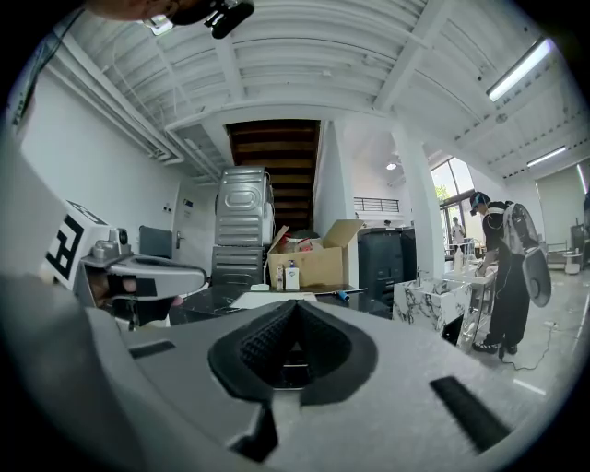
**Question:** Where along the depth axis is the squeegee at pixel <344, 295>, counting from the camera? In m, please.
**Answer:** 0.652

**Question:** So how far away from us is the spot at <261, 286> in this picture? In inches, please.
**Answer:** 35.4

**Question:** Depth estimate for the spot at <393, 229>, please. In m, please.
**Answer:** 1.325

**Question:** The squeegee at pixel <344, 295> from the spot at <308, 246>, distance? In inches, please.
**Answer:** 18.8

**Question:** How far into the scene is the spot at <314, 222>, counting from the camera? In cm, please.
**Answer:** 295.9

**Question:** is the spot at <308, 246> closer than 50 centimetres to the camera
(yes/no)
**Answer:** no

